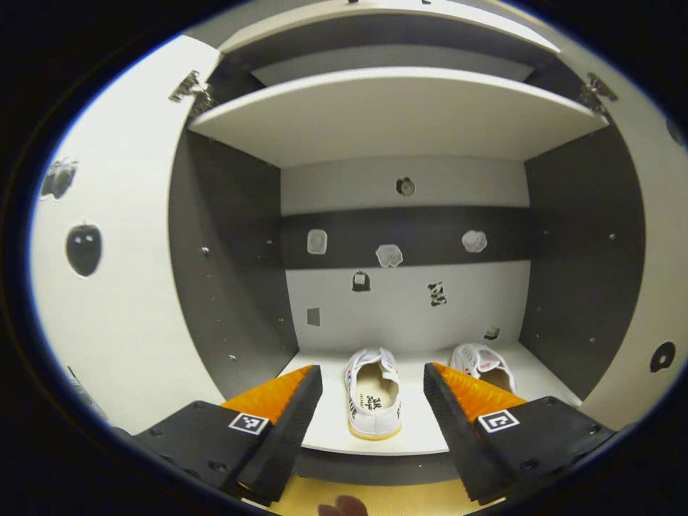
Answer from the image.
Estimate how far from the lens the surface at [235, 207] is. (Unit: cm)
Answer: 28.9 centimetres.
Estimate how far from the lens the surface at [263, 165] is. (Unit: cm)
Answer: 35.4 centimetres.
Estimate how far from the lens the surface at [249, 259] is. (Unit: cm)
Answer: 32.4 centimetres.
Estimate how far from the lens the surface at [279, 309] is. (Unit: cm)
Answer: 40.7 centimetres.
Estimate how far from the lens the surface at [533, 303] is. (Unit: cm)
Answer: 31.5 centimetres.
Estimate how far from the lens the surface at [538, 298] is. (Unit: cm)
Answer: 29.8 centimetres.
